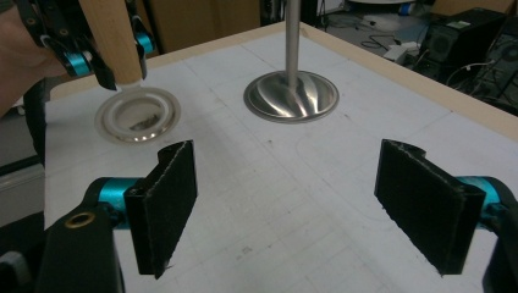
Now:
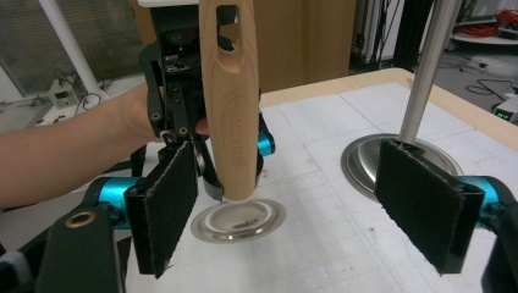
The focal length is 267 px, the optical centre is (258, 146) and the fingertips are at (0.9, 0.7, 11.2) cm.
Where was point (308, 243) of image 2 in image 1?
[219, 161]
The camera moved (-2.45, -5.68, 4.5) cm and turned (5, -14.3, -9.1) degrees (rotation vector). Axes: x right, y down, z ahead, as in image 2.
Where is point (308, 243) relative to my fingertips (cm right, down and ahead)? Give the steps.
Match in image 1: (219, 161)
Lens distortion: small
Corrected for the turn = (219, 161) rotated by (-5, 14.3, 9.1) degrees = (282, 183)
Disparity in y = 183 − 243 = -60 px
Pixels from centre = 183 − 146 = 37 px
Depth = (focal length × move down − pixels from centre × move ahead) / disparity = (267 × (-5.68) − 37 × 4.5) / (-60) = (-1516.56 − 166.5) / (-60) = -1683.06 / (-60) = 28.1 cm
Right of the camera ≈ 5.3 cm
Down from the camera ≈ 10.4 cm
Offset = (right, down, depth) − fingertips = (5.3, 10.4, 28.1) − (0.9, 0.7, 11.2) = (4.4, 9.7, 16.9) cm
Would closing now pinch that exact spot? no
